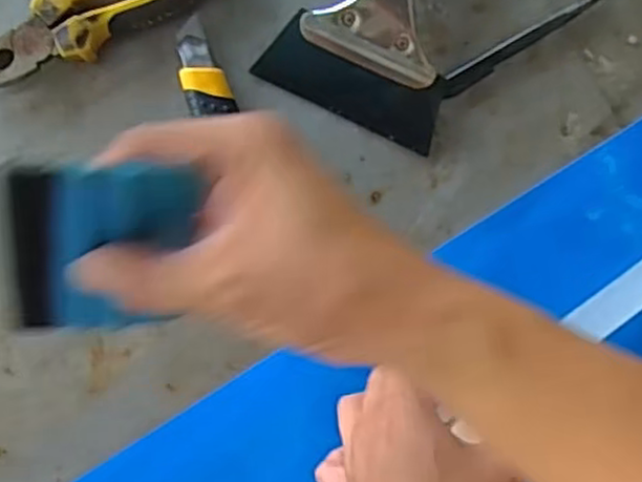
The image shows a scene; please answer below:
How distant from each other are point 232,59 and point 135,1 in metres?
0.07

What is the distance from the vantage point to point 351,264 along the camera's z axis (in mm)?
258

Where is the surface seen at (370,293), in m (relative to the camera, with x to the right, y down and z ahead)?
(0.017, 0.018, 0.258)

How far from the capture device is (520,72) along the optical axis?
0.49 meters

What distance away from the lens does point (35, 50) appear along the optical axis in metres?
0.44

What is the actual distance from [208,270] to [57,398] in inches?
10.30

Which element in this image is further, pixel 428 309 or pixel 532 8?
pixel 532 8

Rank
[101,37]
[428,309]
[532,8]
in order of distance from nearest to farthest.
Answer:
[428,309], [101,37], [532,8]

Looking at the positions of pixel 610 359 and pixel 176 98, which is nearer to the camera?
pixel 610 359

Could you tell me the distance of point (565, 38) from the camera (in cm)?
49.0

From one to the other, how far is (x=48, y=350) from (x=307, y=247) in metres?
0.28

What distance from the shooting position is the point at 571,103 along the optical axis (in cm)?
49.1

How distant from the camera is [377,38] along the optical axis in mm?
458

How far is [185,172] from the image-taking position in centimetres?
26.8

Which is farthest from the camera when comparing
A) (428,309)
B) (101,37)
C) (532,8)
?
(532,8)

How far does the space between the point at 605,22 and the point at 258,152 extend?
321mm

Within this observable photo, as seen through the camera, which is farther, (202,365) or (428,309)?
(202,365)

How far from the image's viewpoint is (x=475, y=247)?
48.7cm

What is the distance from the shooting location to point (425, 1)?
1.562 ft

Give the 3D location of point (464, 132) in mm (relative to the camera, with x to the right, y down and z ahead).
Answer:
(92, -70, 487)

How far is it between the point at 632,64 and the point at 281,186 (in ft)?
1.07

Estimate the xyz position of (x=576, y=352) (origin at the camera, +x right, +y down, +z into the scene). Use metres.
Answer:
(0.088, 0.038, 0.264)

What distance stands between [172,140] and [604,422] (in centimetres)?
18.2
